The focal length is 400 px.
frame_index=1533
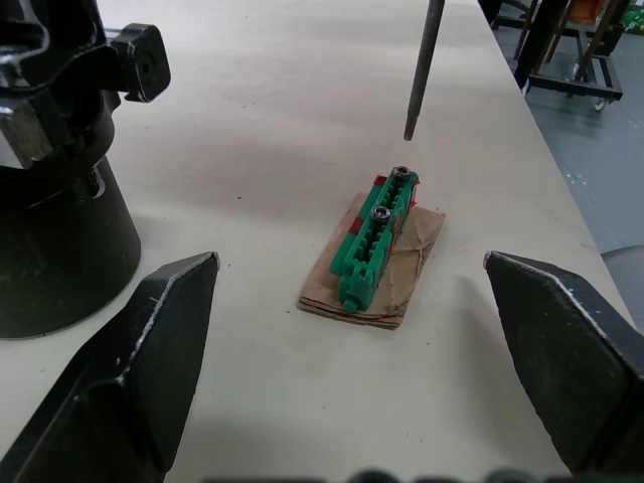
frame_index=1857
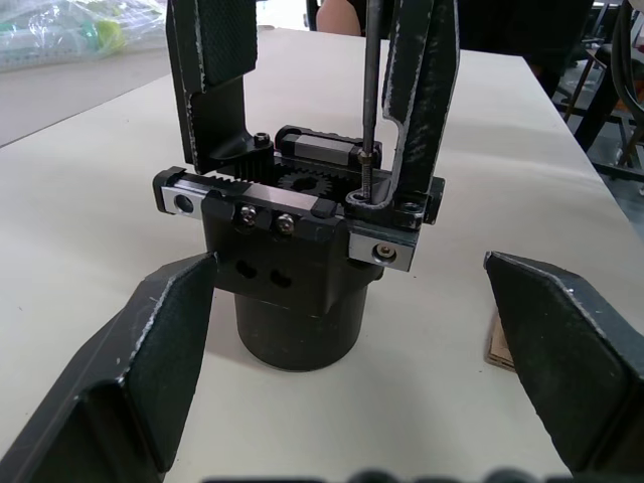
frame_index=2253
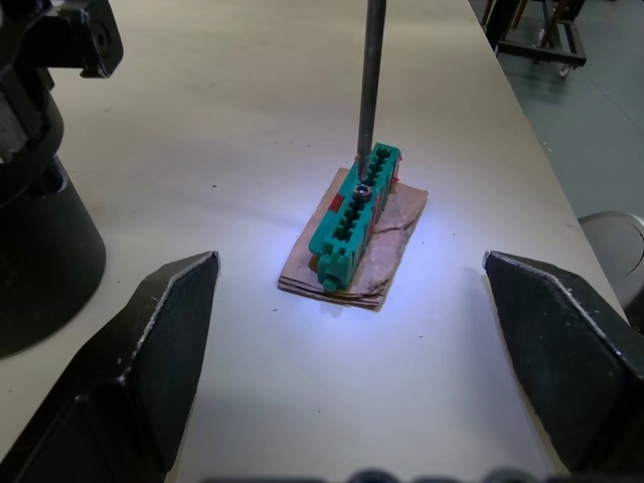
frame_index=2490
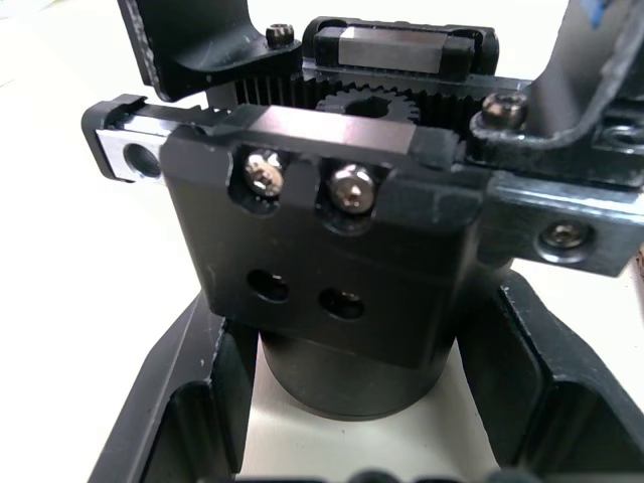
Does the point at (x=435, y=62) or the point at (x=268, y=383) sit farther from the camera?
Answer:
The point at (x=268, y=383)
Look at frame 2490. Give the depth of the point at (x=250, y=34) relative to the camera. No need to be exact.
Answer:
About 7 centimeters
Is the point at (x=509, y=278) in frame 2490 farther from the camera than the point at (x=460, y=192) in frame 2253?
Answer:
No
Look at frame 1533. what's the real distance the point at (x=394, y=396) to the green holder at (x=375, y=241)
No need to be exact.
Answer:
About 4 centimeters
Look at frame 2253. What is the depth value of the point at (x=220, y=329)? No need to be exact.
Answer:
About 9 centimeters
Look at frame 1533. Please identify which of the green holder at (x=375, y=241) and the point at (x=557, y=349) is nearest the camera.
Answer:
The point at (x=557, y=349)
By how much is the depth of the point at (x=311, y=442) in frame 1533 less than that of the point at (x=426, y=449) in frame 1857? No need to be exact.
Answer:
3 centimeters
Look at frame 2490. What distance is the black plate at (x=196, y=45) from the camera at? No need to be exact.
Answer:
About 6 centimeters
